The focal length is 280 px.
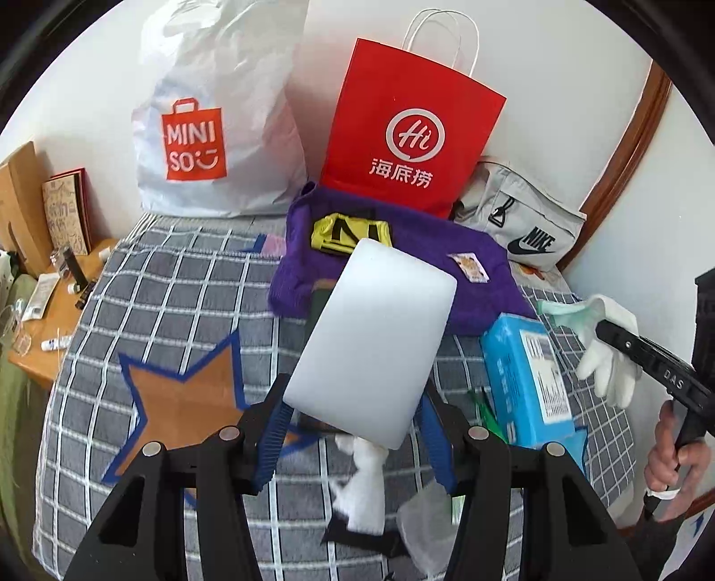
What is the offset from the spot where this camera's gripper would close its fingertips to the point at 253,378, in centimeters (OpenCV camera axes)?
(-8.8, 2.5, 9.7)

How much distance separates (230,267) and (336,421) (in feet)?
0.838

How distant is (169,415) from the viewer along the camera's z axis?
0.182m

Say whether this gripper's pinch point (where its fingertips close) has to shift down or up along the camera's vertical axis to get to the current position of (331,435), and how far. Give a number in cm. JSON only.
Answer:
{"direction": "down", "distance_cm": 7.2}

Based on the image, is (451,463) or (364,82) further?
(364,82)

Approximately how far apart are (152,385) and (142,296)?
10.6 cm

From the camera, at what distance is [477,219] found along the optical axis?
1.467 feet

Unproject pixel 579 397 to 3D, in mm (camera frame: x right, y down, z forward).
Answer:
(359, 137, 309)

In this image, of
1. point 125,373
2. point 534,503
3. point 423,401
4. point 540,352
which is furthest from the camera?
point 540,352

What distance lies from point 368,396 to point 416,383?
20mm

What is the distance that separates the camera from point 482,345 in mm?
320

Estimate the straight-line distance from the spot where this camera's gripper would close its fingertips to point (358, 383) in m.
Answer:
0.030

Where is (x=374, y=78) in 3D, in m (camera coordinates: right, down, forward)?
(0.027, -0.291, 0.251)

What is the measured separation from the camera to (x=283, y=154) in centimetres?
29.1

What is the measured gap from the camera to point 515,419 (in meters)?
0.233

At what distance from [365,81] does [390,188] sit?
174mm

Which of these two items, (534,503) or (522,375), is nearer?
(534,503)

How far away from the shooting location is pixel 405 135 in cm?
31.8

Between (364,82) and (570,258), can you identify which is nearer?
(364,82)

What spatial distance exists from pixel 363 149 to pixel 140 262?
32.9 centimetres

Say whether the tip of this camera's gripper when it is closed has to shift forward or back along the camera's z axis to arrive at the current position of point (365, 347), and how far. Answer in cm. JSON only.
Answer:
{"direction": "back", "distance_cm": 2.5}

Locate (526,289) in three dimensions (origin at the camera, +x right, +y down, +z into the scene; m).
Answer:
(0.327, -0.041, 0.444)

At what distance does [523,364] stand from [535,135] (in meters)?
0.504

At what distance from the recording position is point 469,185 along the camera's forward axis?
42.9cm

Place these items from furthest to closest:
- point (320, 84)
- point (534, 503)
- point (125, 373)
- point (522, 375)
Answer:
point (320, 84), point (522, 375), point (125, 373), point (534, 503)

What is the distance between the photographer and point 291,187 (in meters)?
0.347

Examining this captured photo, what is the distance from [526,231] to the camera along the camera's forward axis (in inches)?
16.92
